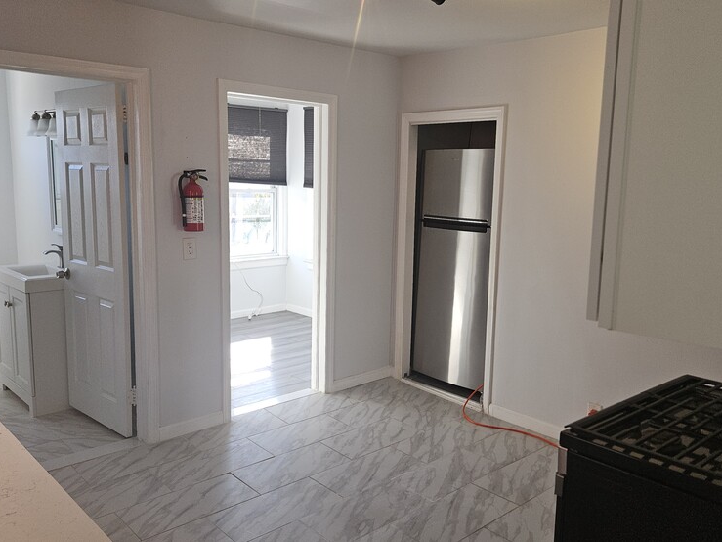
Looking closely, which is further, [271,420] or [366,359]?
[366,359]

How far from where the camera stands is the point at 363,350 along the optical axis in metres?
4.79

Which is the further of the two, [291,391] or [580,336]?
[291,391]

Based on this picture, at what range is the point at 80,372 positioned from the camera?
4.03 m

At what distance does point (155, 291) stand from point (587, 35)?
9.39ft

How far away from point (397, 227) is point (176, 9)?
7.24 ft

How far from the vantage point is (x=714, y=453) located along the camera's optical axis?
1.44 metres

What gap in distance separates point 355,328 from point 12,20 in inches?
113

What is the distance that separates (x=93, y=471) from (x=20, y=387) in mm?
1278

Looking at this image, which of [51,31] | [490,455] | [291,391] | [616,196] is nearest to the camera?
[616,196]

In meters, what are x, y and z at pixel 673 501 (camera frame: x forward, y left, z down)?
(1.36, -0.68, 0.50)

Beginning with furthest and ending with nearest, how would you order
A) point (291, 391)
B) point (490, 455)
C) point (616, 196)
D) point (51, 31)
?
point (291, 391), point (490, 455), point (51, 31), point (616, 196)

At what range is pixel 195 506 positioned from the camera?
3.01m

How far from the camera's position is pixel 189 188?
3528 millimetres

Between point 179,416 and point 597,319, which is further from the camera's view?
point 179,416

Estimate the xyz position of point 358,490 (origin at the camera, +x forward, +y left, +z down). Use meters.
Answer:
(3.22, 0.02, 1.13)

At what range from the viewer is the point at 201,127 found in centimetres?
366

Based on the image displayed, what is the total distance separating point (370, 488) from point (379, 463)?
0.97 ft

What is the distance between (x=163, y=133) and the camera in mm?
3501

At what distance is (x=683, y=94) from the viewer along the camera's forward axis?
963mm

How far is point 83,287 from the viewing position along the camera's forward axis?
390 cm

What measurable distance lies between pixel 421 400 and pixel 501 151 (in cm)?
184

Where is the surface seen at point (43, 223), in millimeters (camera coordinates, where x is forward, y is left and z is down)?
(4967, 2523, -377)
